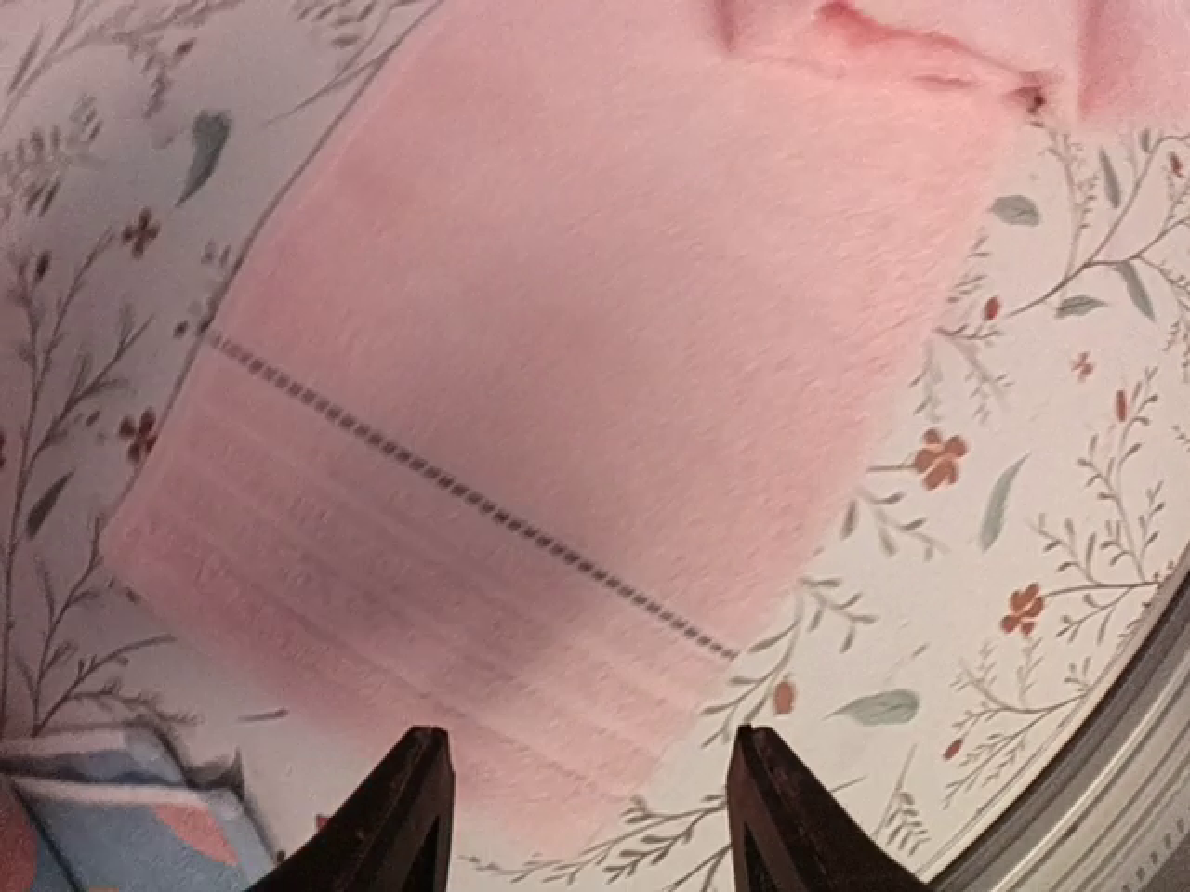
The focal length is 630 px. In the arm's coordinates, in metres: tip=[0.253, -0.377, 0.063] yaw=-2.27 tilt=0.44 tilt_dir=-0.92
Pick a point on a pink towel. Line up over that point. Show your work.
Pink towel: pixel (527, 413)
Where the gripper would land: (568, 646)
Error right in the picture ~ -0.009 m
Error up in the picture ~ 0.056 m
Picture right, in the arm's axes = (cos(yaw), sin(yaw)) = (cos(-2.27), sin(-2.27)) = (-0.644, -0.765)
Picture up, in the arm's axes = (-sin(yaw), cos(yaw)) = (0.765, -0.644)
Move = error right * picture right + error up * picture up = -0.009 * (-0.644, -0.765) + 0.056 * (0.765, -0.644) = (0.049, -0.029) m
Goal = tip + move = (0.253, -0.377) + (0.049, -0.029) = (0.302, -0.406) m
Length of the move = sqrt(0.049**2 + (-0.029)**2) = 0.057 m
Lined up before the move (within 0.02 m)? 0.057 >= 0.02, so no
